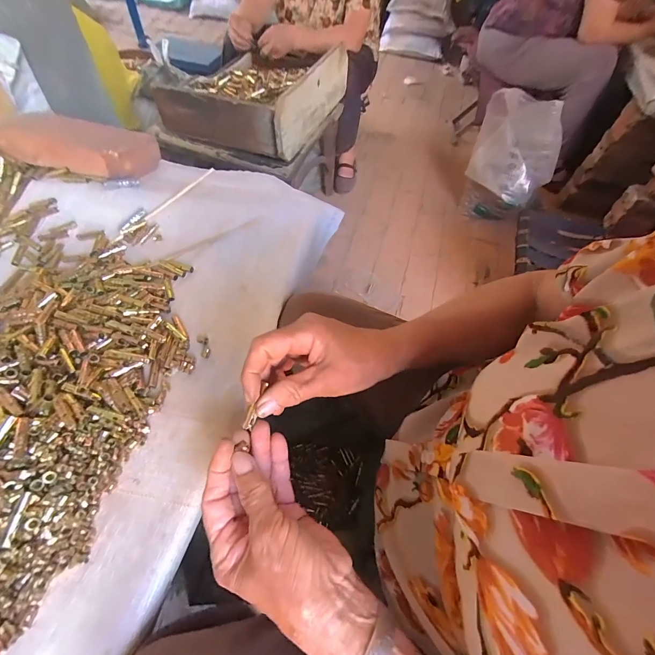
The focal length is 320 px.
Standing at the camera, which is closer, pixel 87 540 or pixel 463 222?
pixel 87 540

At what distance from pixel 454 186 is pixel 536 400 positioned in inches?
63.40

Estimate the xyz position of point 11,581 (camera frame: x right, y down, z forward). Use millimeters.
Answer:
(-257, 207, 264)

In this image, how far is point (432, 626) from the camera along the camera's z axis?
250mm

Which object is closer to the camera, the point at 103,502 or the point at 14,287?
the point at 103,502

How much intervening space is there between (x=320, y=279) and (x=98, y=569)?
910 mm

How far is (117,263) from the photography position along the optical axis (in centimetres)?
45.9

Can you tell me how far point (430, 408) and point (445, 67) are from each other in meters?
2.73

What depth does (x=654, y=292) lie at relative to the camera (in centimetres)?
18.4

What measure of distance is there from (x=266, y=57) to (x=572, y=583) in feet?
4.20

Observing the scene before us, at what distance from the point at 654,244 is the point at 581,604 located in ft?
0.65

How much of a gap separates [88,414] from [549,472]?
0.39 meters

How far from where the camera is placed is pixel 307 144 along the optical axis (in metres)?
0.89

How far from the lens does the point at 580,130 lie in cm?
152.0

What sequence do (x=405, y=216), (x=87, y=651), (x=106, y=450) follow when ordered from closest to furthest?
1. (x=87, y=651)
2. (x=106, y=450)
3. (x=405, y=216)

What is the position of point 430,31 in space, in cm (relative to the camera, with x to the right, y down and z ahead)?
(67.1, -193.3, 211.9)

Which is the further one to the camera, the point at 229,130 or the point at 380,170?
the point at 380,170

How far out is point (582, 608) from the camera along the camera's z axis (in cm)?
14.3

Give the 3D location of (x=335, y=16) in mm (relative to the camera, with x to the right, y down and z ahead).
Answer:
(28, -1043, 1088)

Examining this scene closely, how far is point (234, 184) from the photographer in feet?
1.80

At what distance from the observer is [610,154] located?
1.32 m

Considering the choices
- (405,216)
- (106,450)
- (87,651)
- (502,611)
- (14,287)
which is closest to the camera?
(502,611)

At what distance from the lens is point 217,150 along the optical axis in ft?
2.88
